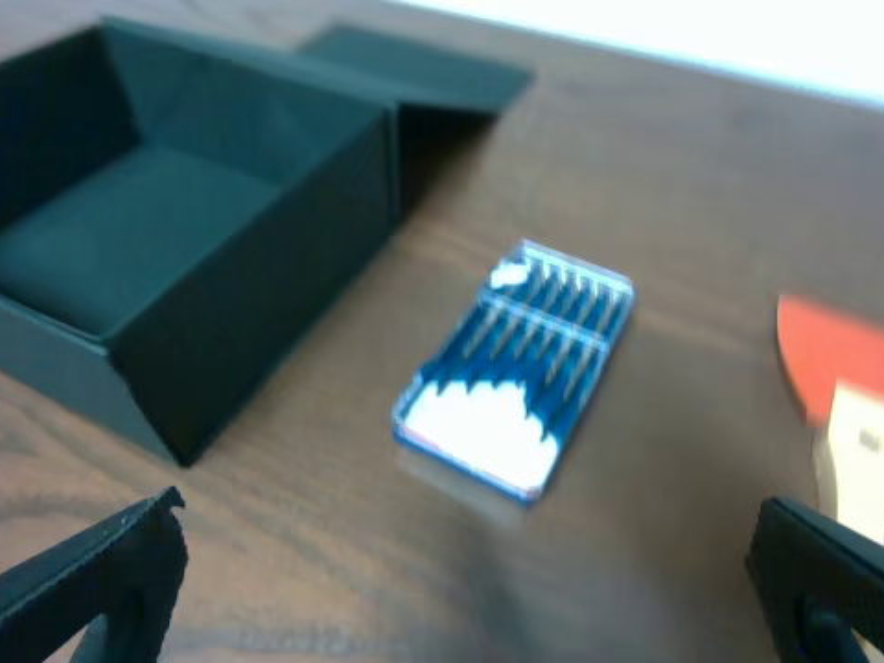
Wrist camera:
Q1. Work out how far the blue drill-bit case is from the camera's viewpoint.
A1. about 27.1 centimetres

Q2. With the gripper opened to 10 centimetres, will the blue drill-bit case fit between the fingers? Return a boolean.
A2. true

